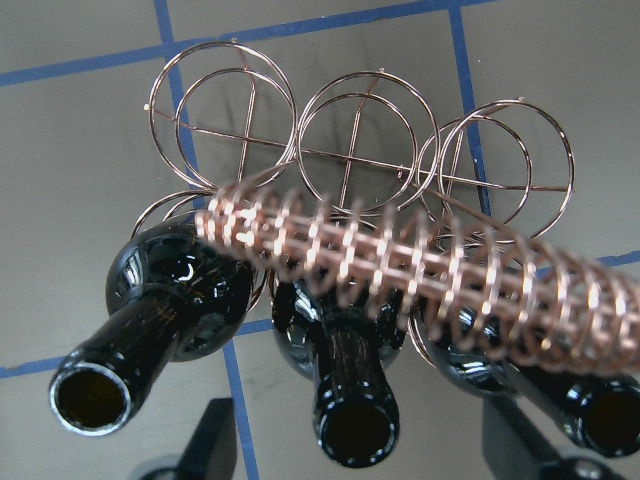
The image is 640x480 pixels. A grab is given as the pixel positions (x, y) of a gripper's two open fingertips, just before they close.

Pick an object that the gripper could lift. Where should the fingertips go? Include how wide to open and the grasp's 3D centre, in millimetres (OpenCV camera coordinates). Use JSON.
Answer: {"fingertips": [[145, 92], [179, 103]], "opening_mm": 28, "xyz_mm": [-131, -112, 370]}

